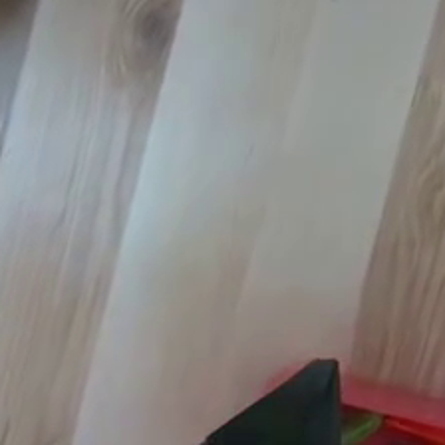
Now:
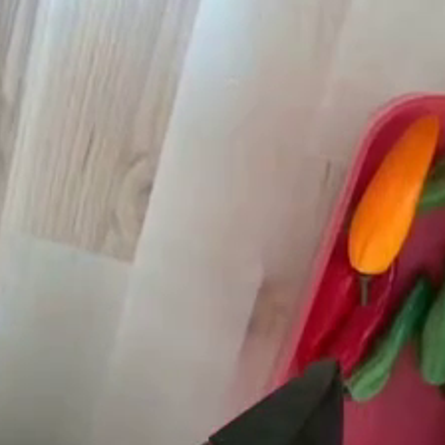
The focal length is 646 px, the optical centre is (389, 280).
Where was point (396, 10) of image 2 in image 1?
[282, 289]
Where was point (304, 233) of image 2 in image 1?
out of view
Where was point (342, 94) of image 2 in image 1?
[240, 363]
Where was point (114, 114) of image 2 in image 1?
[28, 404]
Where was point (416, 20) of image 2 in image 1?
[300, 295]
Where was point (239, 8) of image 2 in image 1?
[143, 303]
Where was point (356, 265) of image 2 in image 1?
out of view
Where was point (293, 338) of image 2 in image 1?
out of view
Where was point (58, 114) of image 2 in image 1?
out of view
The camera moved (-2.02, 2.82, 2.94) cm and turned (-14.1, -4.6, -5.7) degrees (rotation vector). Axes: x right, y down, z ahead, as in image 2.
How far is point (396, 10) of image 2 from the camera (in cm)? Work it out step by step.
In image 1: (282, 289)
Lens distortion: small
With the camera's turn undone = (282, 289) rotated by (14.1, 4.6, 5.7) degrees = (340, 120)
Disparity in y = 120 - 10 = 110 px
Pixels from centre = 120 - 280 = -160 px
Depth = (focal length · move down - pixels from centre · move ahead) / disparity = (646 · 2.82 - (-160) · 2.94) / 110 = (1821.72 - (-470.4)) / 110 = 2292.12 / 110 = 20.8 cm
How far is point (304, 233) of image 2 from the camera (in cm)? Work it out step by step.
In image 1: out of view, so can't triangulate
Depth ≈ 22.8 cm
